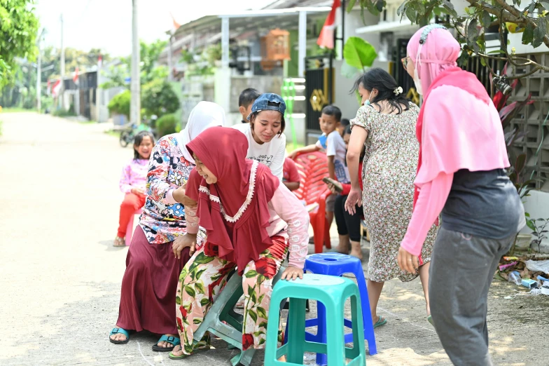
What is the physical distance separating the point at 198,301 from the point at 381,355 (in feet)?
3.96

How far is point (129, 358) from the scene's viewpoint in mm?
4148

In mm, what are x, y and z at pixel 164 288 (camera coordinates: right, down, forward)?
(-750, 716, 4539)

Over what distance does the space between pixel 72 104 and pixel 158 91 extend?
111 feet

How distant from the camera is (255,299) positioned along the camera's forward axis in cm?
387

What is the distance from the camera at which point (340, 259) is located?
425 cm

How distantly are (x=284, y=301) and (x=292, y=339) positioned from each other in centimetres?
32

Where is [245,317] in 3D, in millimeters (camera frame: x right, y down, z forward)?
(-169, 781, 3887)

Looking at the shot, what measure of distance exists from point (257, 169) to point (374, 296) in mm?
1362

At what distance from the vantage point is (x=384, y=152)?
4.49 m

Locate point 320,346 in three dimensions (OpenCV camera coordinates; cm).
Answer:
(27, 96, 393)

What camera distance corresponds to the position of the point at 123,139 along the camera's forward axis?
2273 cm

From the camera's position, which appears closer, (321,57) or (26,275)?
(26,275)

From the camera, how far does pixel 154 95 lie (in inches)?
1078

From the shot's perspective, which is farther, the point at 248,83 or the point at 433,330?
the point at 248,83

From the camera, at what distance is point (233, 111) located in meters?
21.1

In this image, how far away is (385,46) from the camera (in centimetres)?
1312

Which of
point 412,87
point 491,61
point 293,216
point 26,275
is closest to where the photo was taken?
point 293,216

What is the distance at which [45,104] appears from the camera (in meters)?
75.2

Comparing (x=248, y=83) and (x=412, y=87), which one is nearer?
(x=412, y=87)

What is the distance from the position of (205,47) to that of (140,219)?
25227 millimetres

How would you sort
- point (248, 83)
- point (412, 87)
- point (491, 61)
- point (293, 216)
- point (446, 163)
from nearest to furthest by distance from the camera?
point (446, 163) → point (293, 216) → point (491, 61) → point (412, 87) → point (248, 83)

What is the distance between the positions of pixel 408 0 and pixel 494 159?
92.9 inches
